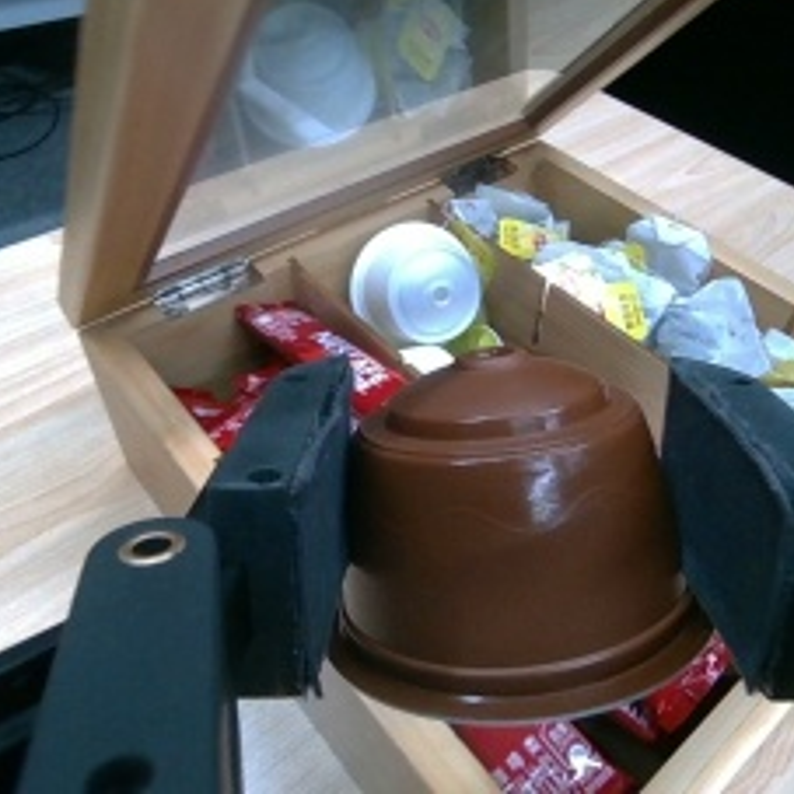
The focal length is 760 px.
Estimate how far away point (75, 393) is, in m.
0.34
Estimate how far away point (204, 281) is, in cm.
27.7
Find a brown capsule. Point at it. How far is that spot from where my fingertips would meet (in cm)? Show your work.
Where the fingertips would meet: pixel (498, 425), depth ≈ 11.4 cm
Brown capsule: pixel (508, 533), depth ≈ 7.4 cm
Ahead = object depth - fingertip depth = 7.4 - 11.4 = -4.0 cm
Right of the fingertips ≈ -0.2 cm
Down from the fingertips ≈ 0.8 cm
Total distance = √(ahead² + right² + down²) = √((-4.0)² + (-0.2)² + 0.8²) = 4.1 cm
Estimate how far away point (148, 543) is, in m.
0.06
